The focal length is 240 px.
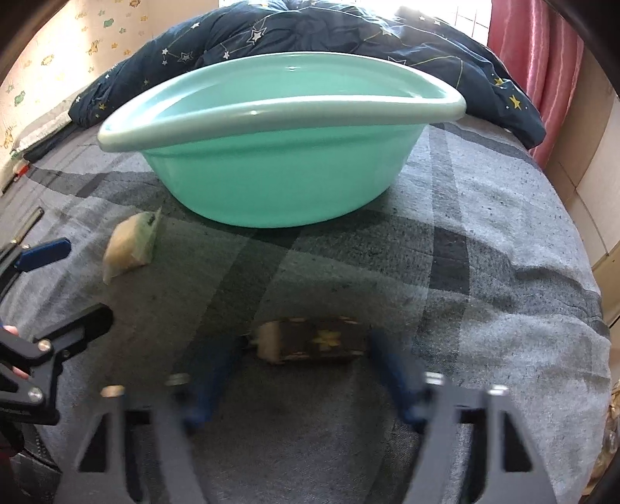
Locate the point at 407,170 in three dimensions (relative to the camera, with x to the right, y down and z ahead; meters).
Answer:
(0.093, -0.091, 0.194)

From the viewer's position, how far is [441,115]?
68mm

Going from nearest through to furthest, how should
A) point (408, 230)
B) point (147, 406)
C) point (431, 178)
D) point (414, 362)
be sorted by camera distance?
point (147, 406) < point (414, 362) < point (408, 230) < point (431, 178)

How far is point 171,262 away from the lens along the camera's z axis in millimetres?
149

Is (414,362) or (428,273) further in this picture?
(428,273)

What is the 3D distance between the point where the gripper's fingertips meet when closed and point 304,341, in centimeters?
2.6

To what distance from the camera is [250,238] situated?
155mm

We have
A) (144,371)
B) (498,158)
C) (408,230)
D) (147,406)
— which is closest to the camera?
(147,406)

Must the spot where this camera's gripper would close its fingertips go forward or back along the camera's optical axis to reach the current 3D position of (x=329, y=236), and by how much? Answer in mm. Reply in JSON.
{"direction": "forward", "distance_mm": 23}

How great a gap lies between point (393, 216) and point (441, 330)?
0.09m

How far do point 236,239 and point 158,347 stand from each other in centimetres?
8.7

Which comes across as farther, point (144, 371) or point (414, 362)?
point (144, 371)

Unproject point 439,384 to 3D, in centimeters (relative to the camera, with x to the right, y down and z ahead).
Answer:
(4.8, 4.2, 6.9)

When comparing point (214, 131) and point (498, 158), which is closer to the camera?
point (214, 131)

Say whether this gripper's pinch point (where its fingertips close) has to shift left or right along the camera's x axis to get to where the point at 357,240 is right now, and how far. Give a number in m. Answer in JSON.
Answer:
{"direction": "right", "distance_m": 0.031}

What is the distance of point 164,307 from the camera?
0.13m

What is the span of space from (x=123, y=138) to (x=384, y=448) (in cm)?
17.4

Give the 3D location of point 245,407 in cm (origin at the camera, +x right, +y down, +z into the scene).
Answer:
(-2.9, 6.6, 9.7)

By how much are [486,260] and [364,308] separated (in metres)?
0.10

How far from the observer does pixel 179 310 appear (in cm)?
12.7

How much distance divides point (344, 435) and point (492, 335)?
98 mm

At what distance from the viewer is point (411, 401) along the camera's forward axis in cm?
6.5

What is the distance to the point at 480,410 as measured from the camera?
0.06 metres

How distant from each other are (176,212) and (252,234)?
0.08 m

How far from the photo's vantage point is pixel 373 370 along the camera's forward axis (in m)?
0.10

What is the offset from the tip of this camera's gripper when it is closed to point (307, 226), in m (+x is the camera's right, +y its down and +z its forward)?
(-0.001, -0.064, 0.029)

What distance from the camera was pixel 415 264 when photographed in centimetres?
13.6
